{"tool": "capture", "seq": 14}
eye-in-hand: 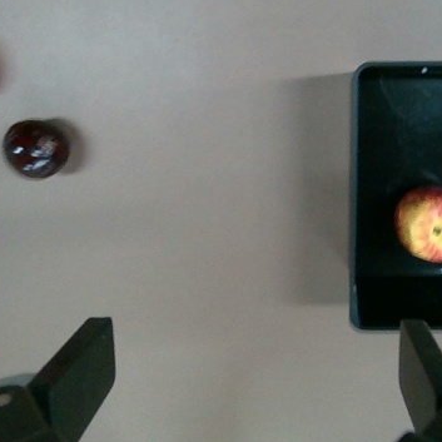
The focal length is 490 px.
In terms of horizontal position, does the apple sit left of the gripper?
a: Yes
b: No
b

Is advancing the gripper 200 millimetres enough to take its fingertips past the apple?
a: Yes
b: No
b

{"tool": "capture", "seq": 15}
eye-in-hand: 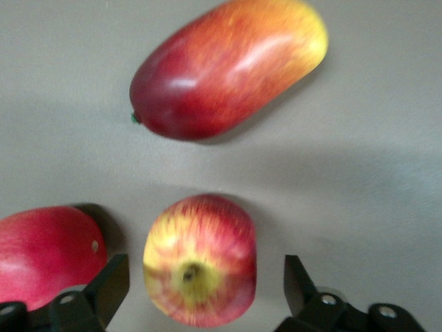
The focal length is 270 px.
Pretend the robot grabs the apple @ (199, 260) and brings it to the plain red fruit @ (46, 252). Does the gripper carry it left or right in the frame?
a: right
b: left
b

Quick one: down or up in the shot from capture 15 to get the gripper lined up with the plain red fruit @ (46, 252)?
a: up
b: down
a

